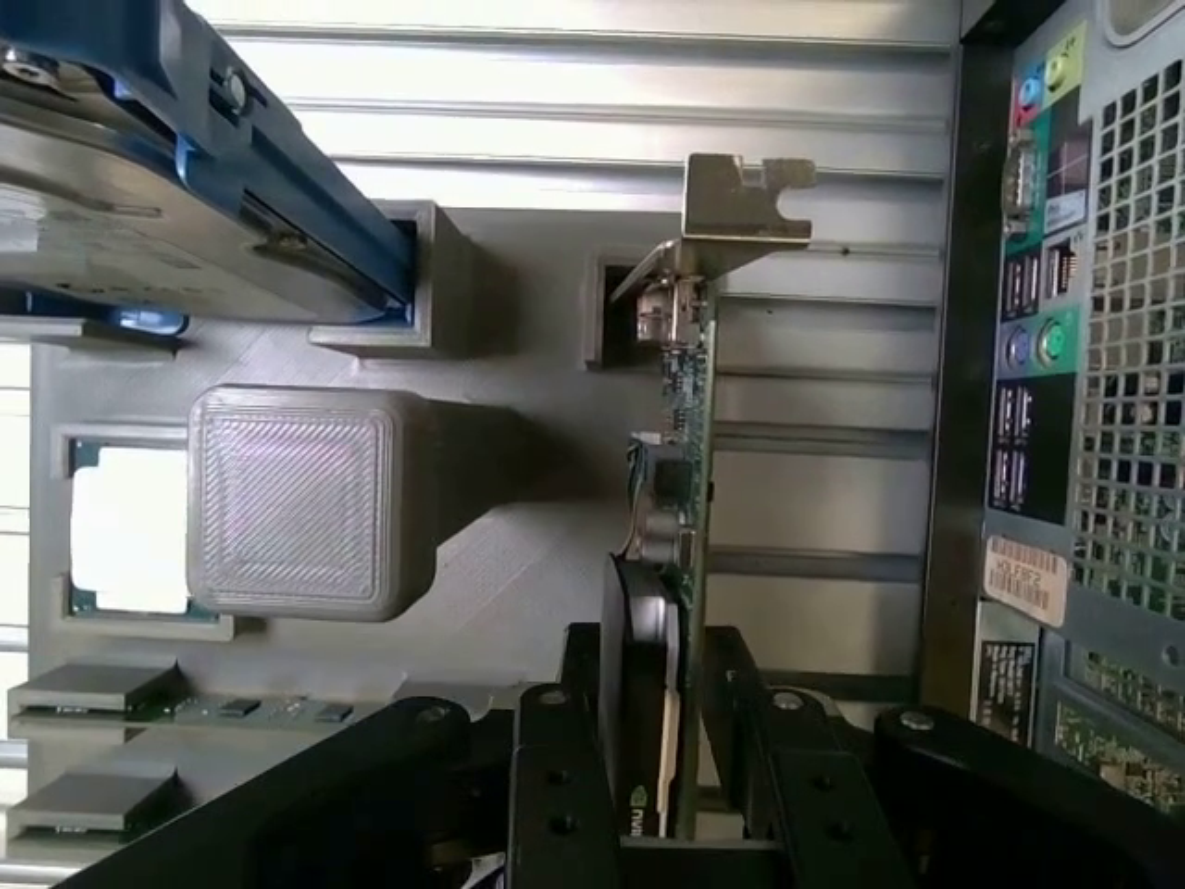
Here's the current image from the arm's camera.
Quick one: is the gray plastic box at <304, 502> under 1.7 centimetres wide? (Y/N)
N
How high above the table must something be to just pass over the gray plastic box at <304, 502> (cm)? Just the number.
15
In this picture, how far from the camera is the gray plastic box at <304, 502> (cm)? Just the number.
9
